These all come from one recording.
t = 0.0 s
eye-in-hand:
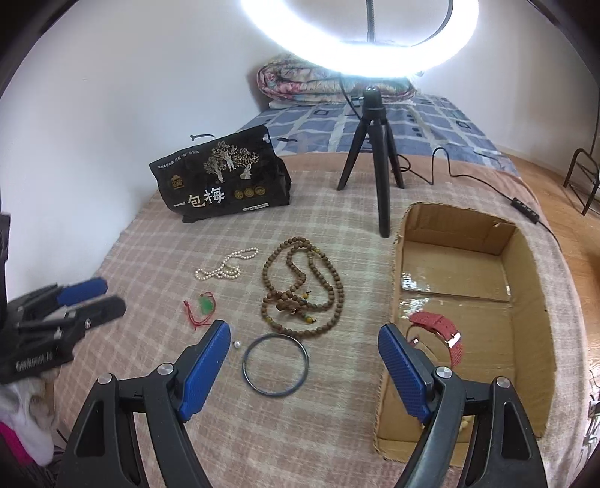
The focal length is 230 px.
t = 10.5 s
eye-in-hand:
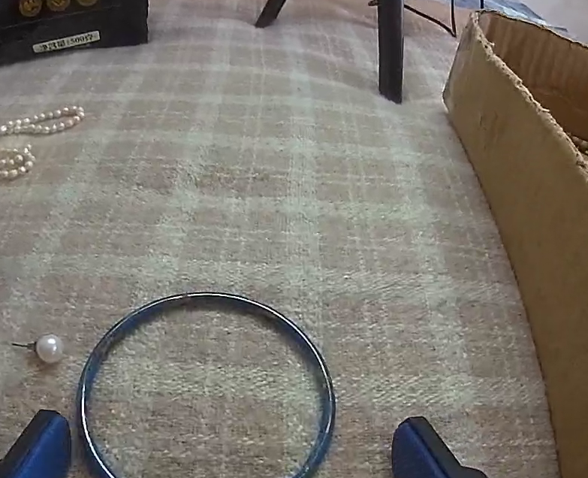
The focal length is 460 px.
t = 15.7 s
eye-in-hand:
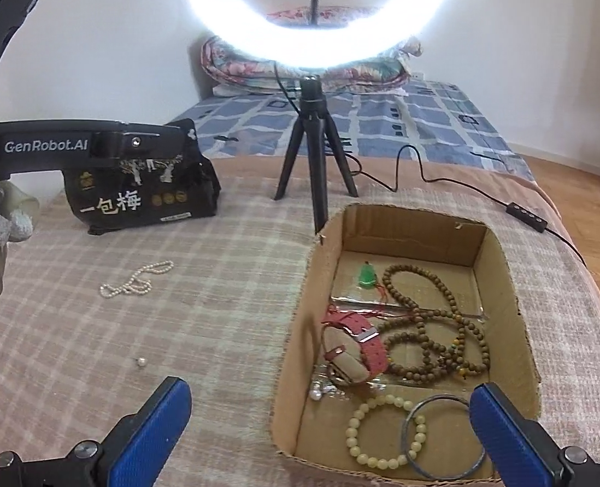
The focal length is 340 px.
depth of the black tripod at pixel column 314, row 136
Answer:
38.2 centimetres
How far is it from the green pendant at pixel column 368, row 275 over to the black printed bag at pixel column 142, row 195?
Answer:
33.9 centimetres
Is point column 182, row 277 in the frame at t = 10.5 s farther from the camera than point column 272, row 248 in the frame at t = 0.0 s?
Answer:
no
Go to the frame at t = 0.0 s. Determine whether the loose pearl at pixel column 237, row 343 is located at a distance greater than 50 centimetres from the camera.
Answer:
no
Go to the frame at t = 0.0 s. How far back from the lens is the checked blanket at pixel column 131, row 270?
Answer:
36.5 centimetres
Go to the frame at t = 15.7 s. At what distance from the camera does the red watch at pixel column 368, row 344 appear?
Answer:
22.4 centimetres
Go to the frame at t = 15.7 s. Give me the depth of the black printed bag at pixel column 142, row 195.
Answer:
45.2 centimetres
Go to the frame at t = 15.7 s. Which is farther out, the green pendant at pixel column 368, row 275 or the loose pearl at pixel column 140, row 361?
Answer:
the green pendant
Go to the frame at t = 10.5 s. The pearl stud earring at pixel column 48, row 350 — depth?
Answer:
11.7 centimetres
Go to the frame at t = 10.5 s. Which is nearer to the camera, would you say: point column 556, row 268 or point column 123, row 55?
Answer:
point column 556, row 268
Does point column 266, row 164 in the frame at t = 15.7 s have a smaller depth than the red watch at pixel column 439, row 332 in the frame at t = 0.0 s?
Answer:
no
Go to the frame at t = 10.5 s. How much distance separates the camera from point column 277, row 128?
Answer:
22.2 centimetres
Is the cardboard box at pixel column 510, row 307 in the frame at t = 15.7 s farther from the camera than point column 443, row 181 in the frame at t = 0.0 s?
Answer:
no
